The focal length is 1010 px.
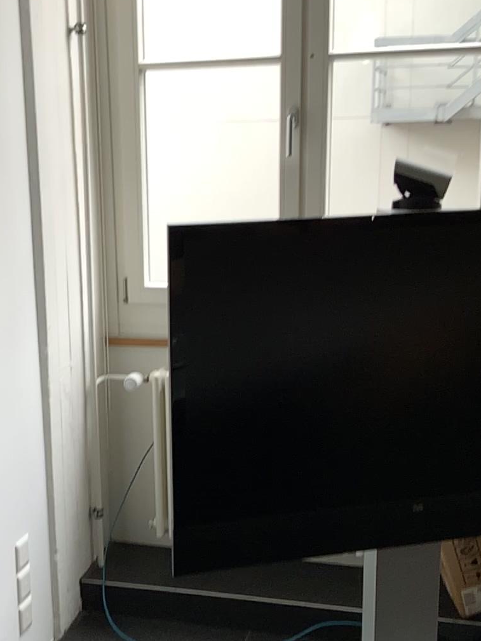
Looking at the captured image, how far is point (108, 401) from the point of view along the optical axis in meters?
3.58

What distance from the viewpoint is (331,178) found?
329 centimetres

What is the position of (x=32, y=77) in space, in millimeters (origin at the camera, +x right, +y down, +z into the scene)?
(-601, -698, 2924)

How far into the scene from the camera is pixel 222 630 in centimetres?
321

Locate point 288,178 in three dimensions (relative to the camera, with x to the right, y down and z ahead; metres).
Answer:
(0.16, -0.46, 3.35)

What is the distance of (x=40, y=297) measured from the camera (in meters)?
3.03

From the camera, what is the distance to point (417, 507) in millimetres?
2603

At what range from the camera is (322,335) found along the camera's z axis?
7.96 feet

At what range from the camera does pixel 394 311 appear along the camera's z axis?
248 cm

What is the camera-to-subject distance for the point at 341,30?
3227 mm

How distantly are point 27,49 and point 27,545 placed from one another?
1.43 m

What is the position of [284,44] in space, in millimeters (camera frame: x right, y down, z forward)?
(134, -862, 3250)

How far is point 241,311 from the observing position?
7.63 feet
